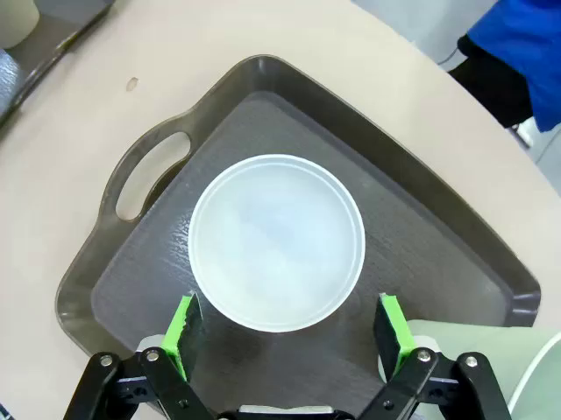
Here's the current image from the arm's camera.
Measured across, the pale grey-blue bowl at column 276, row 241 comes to 4.5 in.
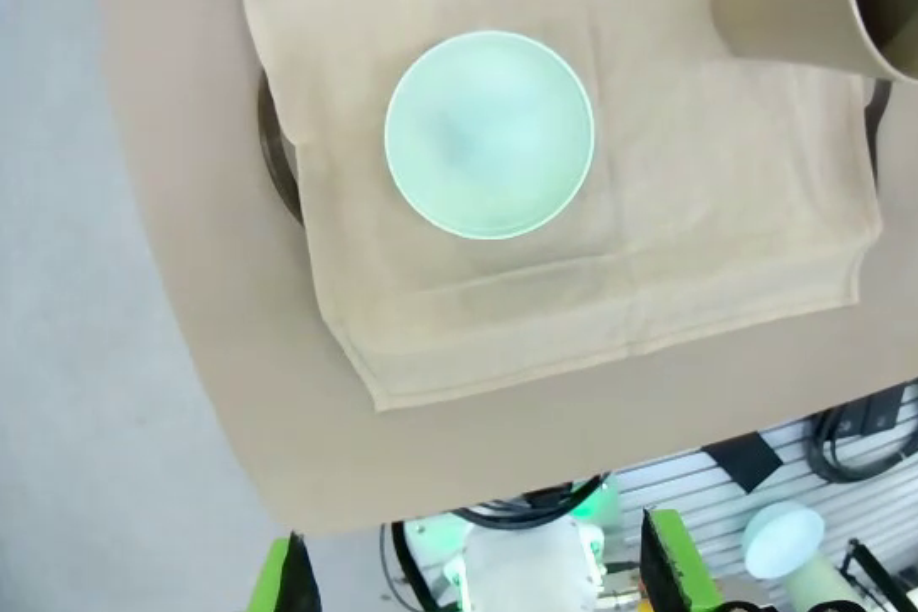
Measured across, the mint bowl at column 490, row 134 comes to 4.6 in.
